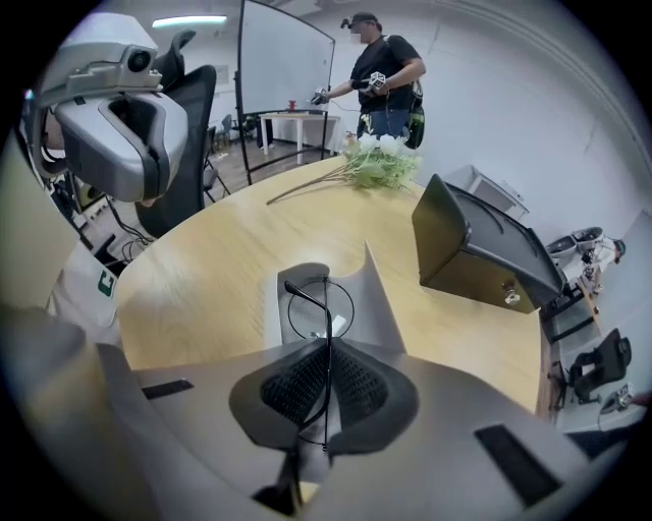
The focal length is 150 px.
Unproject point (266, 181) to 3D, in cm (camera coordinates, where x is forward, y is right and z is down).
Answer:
(29.5, -13.6, -17.4)

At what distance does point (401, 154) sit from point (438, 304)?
286 millimetres

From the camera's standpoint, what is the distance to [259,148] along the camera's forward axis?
2.74 meters

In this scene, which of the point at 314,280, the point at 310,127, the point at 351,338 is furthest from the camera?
the point at 310,127

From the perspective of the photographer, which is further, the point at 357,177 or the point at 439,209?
the point at 357,177

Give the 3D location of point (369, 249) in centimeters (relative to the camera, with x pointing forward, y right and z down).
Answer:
(19.4, 5.0, -1.6)

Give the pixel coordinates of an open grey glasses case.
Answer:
(379,306)

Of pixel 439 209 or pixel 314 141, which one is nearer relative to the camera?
pixel 439 209

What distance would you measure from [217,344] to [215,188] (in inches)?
96.35

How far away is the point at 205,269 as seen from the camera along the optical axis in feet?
0.52

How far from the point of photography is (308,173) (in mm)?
325

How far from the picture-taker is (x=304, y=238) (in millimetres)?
200

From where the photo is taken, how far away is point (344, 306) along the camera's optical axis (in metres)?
0.15

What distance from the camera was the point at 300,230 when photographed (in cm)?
20.9

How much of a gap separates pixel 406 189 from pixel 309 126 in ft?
10.52

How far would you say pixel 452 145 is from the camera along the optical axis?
152.0cm

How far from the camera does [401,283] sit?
16.9cm

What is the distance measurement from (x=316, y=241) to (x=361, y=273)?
0.231 feet
